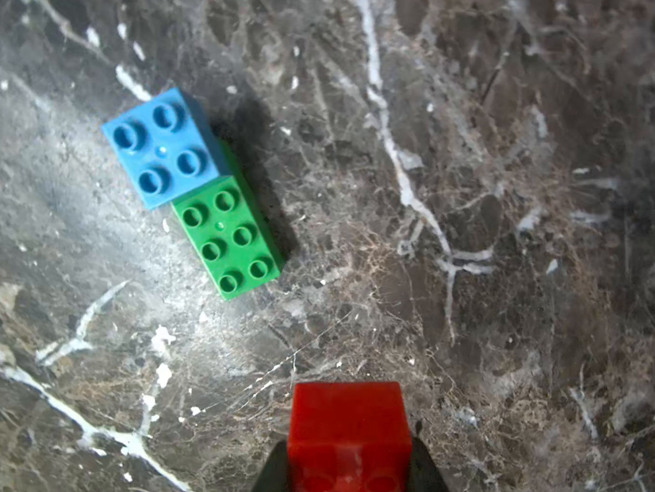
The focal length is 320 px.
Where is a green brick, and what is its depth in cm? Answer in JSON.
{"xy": [220, 217], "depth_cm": 15.0}
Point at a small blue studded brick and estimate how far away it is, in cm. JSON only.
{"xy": [163, 140], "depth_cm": 12.2}
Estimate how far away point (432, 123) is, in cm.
16.2
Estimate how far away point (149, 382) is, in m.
0.192
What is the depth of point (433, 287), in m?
0.187
